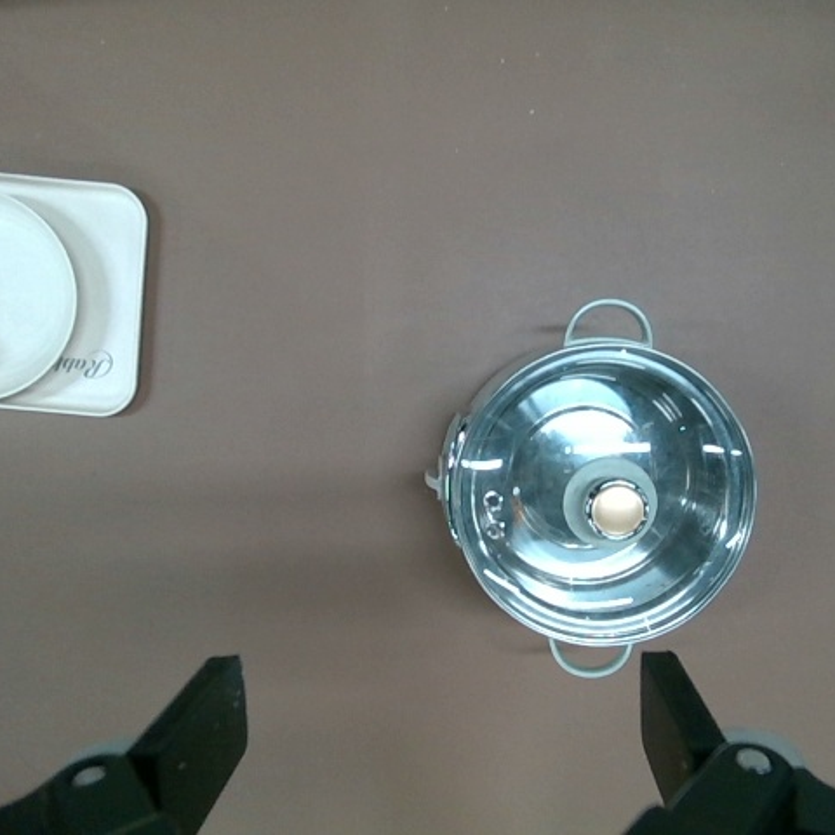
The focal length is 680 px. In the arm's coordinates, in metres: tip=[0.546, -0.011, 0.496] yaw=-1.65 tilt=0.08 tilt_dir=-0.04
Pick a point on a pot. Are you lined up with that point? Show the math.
Pot: at (594, 477)
Going straight down, the gripper lands at: (472, 477)
Gap right in the image ≈ 0.090 m
Gap up in the image ≈ 0.005 m
Image right, in the arm's axes = (cos(yaw), sin(yaw)) = (cos(-1.65), sin(-1.65)) = (-0.079, -0.997)
Image up, in the arm's axes = (-sin(yaw), cos(yaw)) = (0.997, -0.079)
Move = gap right × image right + gap up × image up = 0.090 × (-0.079, -0.997) + 0.005 × (0.997, -0.079) = (-0.002, -0.090) m
Goal = tip + move = (0.546, -0.011) + (-0.002, -0.090) = (0.544, -0.101) m
Distance to move = √((-0.002)² + (-0.090)²) = 0.090 m
Lined up (within 0.02 m)? 0.090 ≥ 0.02, so no
